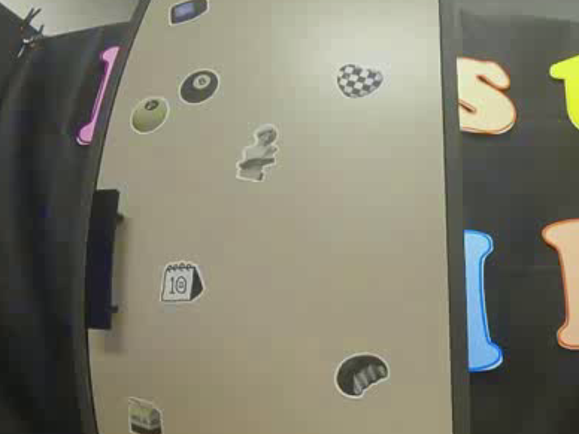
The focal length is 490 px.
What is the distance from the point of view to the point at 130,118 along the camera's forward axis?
1.681 feet

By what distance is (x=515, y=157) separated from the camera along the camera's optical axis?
3.518ft

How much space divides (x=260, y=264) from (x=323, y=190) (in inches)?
3.75

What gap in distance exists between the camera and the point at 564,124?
3.416 feet

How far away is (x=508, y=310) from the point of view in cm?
95.4

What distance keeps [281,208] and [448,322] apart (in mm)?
191

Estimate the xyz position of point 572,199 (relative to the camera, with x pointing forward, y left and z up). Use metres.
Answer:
(0.983, -0.656, 0.061)

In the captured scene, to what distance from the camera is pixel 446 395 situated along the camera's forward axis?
36.7 centimetres

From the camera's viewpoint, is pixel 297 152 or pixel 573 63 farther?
pixel 573 63

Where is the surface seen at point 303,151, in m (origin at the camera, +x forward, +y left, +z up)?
(0.454, -0.011, 0.070)

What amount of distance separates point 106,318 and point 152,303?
0.050 metres

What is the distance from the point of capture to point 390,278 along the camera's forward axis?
0.404 meters

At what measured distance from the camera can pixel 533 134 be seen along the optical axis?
41.96 inches

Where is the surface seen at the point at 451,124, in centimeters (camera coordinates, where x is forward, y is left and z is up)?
(42.5, -14.7, 10.1)

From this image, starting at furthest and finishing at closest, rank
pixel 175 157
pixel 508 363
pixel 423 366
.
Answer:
pixel 508 363, pixel 175 157, pixel 423 366

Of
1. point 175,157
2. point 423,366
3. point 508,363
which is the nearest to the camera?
point 423,366

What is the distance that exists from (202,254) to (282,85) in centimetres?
20.4

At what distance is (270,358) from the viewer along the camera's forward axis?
0.411 m

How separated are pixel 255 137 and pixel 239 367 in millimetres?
245

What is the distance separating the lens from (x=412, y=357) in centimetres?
38.3

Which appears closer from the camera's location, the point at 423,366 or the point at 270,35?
the point at 423,366

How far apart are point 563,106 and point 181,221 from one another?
1.040 meters

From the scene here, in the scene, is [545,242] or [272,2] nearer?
[272,2]
